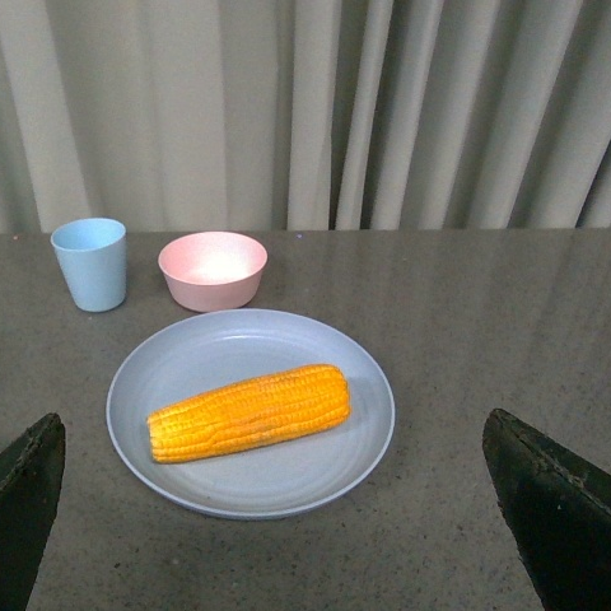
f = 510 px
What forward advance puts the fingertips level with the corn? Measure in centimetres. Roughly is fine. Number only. 21
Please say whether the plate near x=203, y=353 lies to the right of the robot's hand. No
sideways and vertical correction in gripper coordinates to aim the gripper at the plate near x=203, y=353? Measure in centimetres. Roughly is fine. left: 4 / down: 20
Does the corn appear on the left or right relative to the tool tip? right
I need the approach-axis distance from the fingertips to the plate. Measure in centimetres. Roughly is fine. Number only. 32
